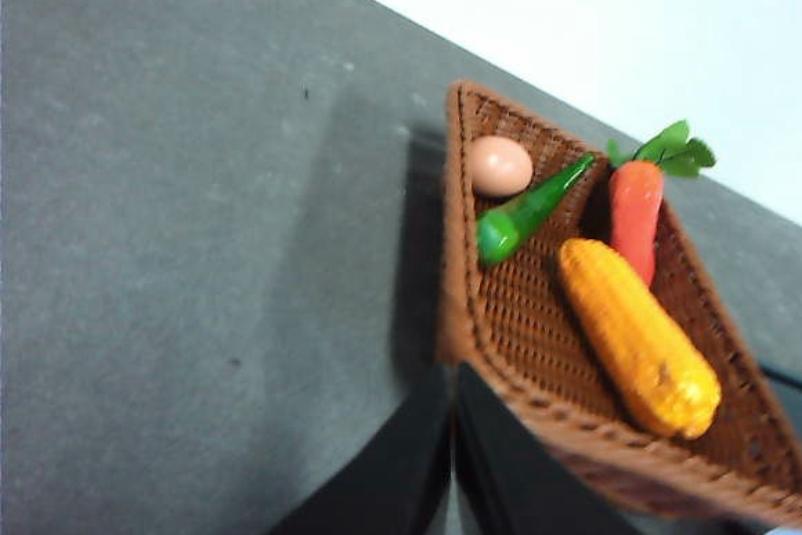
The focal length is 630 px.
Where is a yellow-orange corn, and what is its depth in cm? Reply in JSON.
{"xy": [668, 386], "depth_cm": 32.1}
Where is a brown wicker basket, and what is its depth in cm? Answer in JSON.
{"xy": [508, 324], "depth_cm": 35.8}
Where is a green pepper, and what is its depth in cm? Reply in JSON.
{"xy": [508, 224], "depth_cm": 36.5}
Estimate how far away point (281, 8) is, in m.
0.553
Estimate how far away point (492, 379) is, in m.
0.229
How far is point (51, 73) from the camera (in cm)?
33.2
